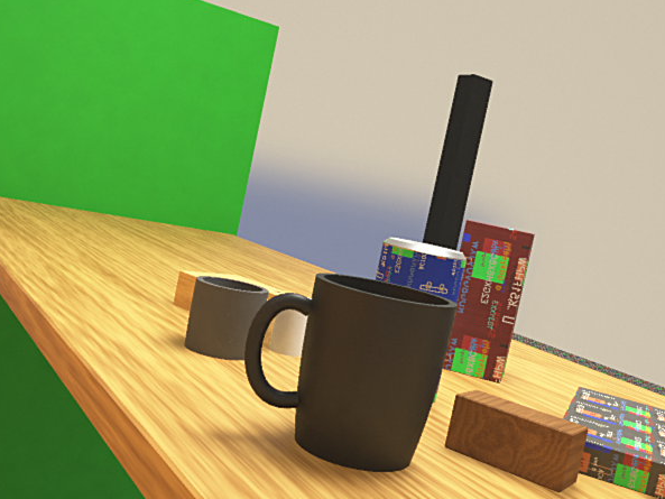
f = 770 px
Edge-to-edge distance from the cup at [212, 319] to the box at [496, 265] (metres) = 0.200 m
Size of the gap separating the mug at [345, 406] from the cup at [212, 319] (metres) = 0.139 m
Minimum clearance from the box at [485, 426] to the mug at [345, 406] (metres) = 0.032 m
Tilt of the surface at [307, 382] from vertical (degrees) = 5 deg
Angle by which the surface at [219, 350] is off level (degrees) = 87 deg
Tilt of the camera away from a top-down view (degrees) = 86 deg
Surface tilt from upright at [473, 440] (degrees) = 0 deg
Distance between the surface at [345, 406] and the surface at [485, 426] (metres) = 0.113 m
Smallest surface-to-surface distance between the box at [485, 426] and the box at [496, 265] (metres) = 0.227 m
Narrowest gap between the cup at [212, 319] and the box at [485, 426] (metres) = 0.191 m
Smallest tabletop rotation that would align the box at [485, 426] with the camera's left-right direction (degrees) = 35 deg
